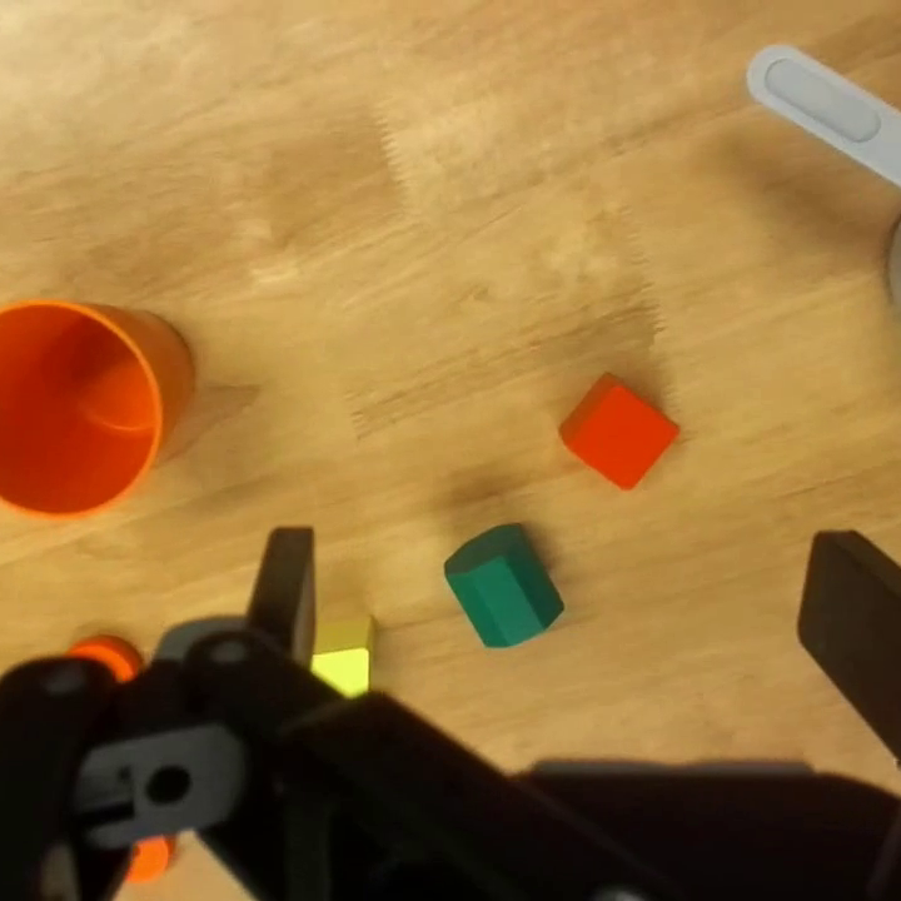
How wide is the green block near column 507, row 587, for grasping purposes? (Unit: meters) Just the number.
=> 0.039
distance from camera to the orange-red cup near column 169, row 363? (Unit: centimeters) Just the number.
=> 34.1
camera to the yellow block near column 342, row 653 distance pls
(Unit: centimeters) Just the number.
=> 38.2
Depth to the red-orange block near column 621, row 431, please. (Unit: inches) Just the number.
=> 14.2
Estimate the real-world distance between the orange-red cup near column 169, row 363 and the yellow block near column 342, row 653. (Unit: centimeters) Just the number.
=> 13.9
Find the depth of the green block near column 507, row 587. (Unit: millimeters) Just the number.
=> 368
